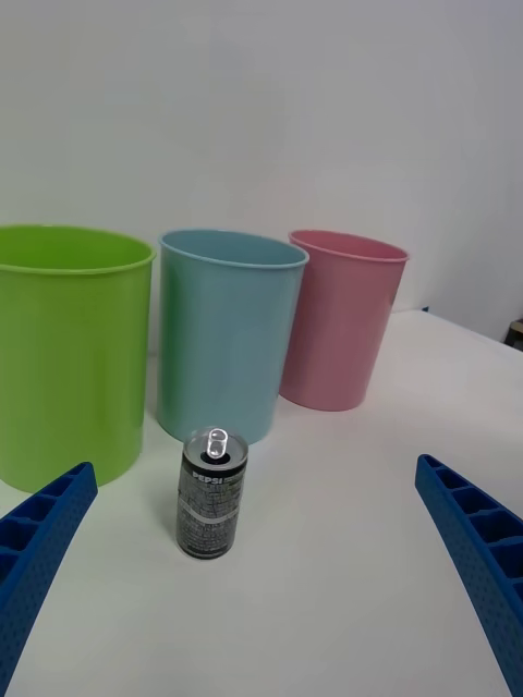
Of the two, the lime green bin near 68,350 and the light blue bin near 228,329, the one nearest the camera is the lime green bin.
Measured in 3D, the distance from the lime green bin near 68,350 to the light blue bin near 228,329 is 155 millimetres.
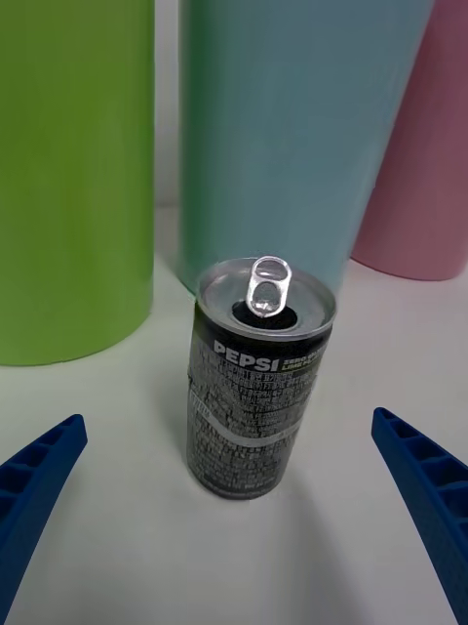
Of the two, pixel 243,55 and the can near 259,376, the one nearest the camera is the can near 259,376.
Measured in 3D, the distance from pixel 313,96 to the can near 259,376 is 169 millimetres.
